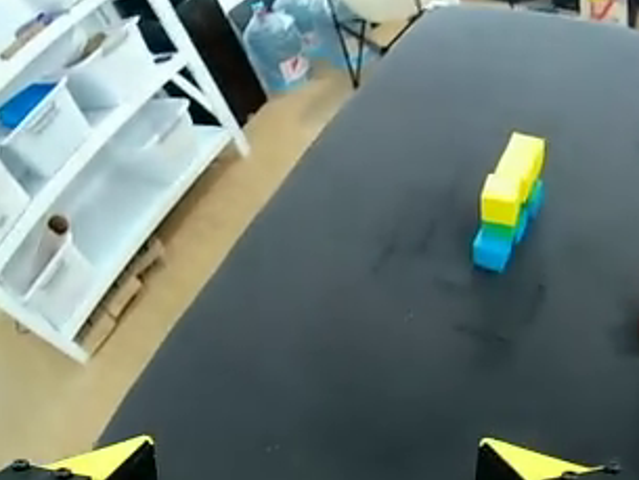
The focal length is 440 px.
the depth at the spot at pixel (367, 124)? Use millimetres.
Depth: 610 millimetres.
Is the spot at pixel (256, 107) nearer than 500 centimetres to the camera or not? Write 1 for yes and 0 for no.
1
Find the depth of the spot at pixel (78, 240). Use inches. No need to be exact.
The depth is 65 inches.
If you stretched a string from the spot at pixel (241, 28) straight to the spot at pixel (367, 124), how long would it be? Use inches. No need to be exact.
Approximately 73 inches.
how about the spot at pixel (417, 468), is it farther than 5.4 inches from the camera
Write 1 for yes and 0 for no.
1
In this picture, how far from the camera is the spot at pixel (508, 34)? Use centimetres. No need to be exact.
Roughly 67 centimetres.
